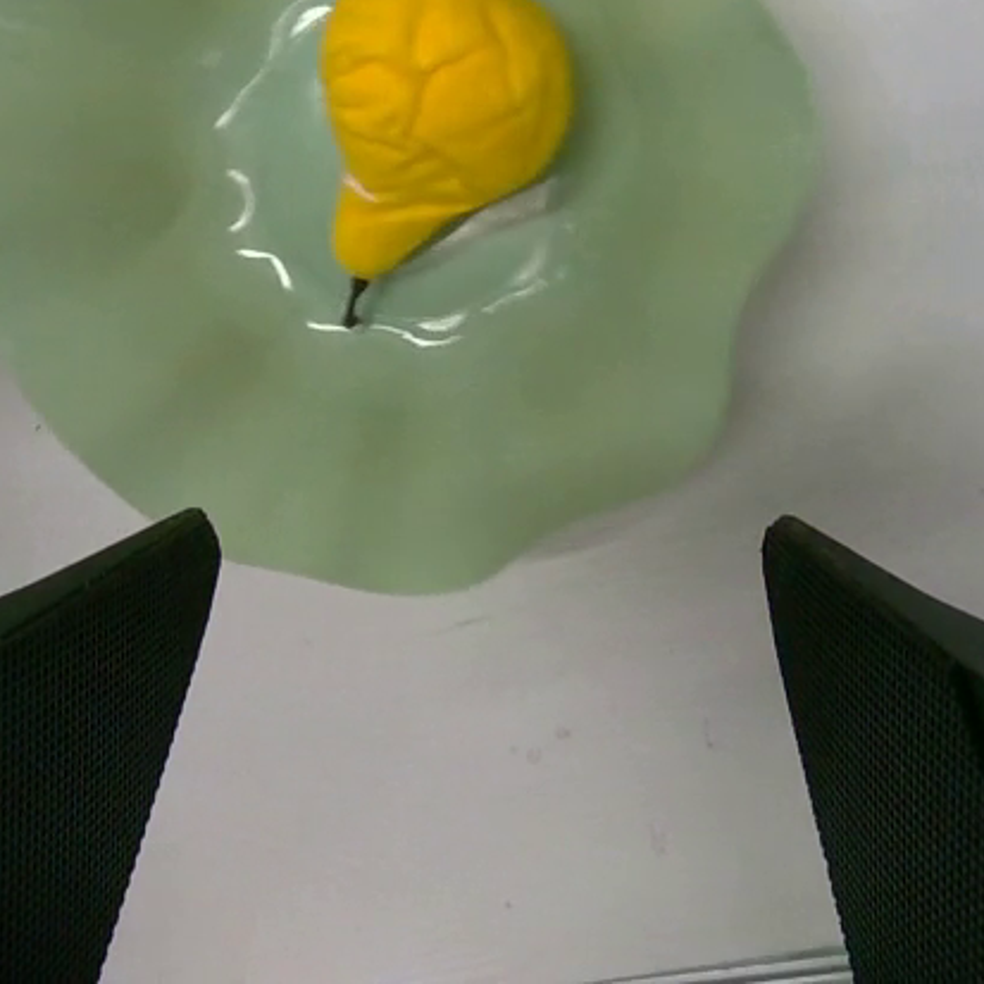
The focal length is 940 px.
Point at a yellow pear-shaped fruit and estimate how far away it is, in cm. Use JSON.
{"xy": [444, 91], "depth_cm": 20.9}
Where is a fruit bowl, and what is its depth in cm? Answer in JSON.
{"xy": [75, 318], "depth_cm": 26.3}
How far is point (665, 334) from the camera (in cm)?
23.3
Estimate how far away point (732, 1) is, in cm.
20.2
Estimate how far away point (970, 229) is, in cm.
25.3
